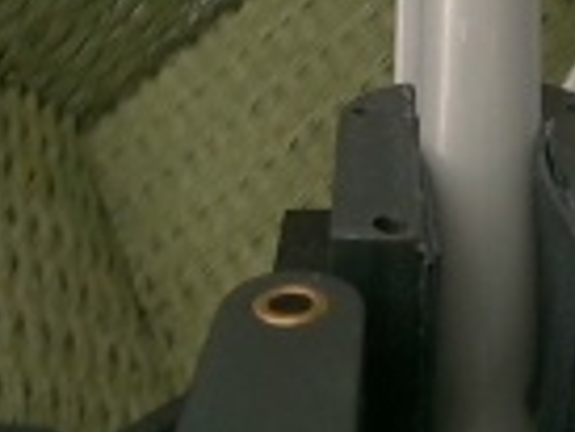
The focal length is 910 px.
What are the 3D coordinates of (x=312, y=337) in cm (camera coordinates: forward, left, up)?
(7.1, -0.2, -0.9)

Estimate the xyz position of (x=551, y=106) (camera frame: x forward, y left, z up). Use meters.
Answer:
(0.101, -0.030, 0.012)

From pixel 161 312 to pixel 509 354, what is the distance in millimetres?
296

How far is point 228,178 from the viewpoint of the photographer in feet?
1.25

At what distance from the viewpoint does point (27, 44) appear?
0.39 meters

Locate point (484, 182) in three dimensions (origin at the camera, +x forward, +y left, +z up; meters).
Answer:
(0.090, -0.020, 0.003)

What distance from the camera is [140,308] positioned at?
376 mm

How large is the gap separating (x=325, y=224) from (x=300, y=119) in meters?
0.28

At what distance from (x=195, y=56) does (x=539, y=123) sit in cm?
33.0

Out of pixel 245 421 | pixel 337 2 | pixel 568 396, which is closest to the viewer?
pixel 245 421

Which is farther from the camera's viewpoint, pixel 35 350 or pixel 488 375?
pixel 35 350

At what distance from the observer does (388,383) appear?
8.1cm

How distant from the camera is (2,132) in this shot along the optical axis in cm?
36.4

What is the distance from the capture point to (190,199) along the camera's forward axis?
0.39 m

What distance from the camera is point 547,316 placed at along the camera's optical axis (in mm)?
87

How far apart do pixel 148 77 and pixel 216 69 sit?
0.04 metres

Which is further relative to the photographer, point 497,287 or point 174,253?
point 174,253

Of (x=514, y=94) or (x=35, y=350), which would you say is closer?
(x=514, y=94)

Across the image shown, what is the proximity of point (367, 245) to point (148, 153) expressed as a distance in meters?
0.34

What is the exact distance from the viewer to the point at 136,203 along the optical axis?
1.311ft

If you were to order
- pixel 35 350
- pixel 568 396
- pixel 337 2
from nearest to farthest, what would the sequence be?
1. pixel 568 396
2. pixel 35 350
3. pixel 337 2

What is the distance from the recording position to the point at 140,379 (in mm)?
339

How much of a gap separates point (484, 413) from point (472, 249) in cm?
1.6
